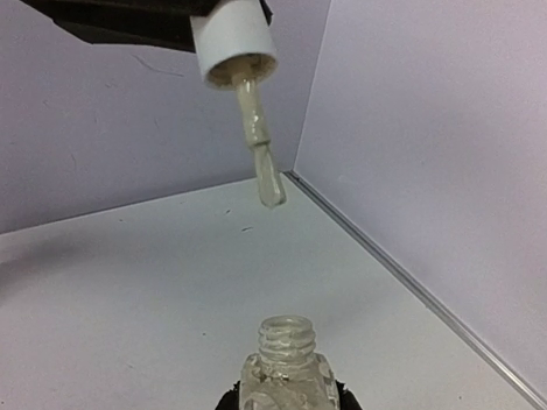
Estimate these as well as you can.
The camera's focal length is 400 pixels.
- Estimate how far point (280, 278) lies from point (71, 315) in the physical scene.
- Around 35.0 centimeters.
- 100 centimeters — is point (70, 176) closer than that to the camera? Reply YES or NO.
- YES.
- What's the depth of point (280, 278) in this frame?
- Around 68.4 centimeters.
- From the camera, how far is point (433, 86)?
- Around 63.3 centimeters.
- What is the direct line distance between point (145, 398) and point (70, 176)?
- Around 43.9 centimeters.
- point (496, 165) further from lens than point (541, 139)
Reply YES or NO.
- YES.
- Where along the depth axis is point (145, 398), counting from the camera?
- Around 45.8 centimeters.
